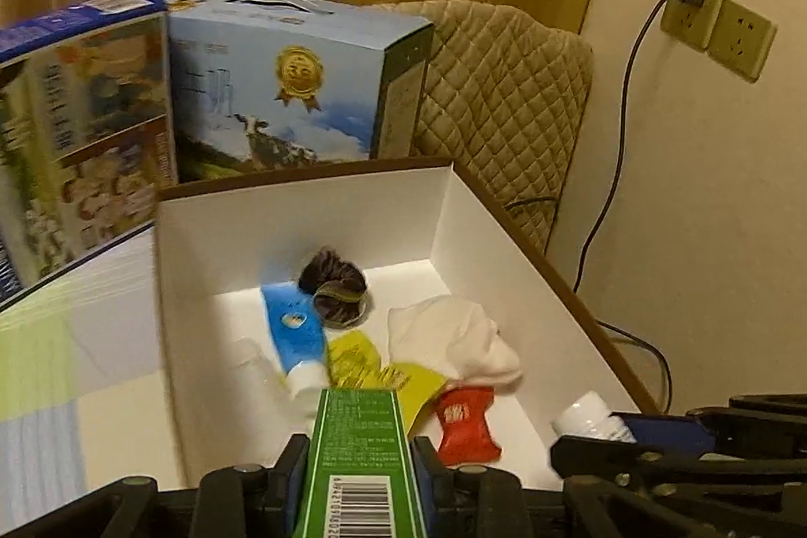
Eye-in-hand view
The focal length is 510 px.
Verify: width of the cloth seen at <445, 334> > 6.3 cm?

Yes.

How much distance separates the camera from the box seen at <278, 82>?

About 40.3 cm.

